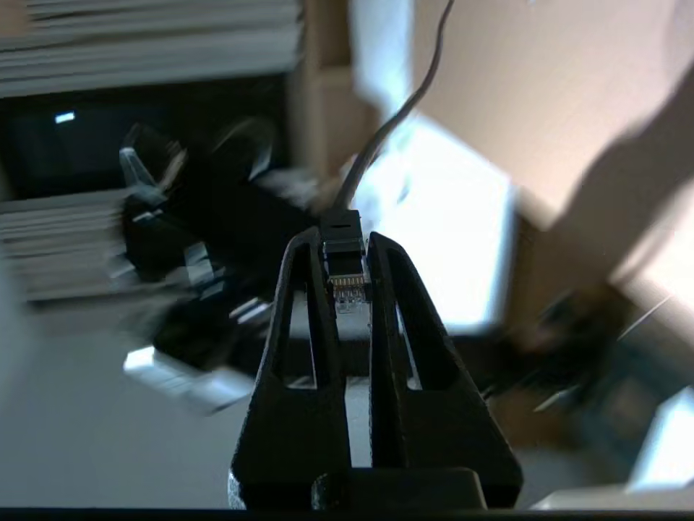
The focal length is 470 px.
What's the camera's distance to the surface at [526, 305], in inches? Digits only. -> 62.4
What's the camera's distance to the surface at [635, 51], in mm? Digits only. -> 469
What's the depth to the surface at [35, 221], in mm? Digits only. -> 2528
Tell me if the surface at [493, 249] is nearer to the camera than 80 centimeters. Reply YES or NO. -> NO
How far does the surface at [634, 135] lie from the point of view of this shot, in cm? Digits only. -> 48.2
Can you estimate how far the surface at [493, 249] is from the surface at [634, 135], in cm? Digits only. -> 109.1
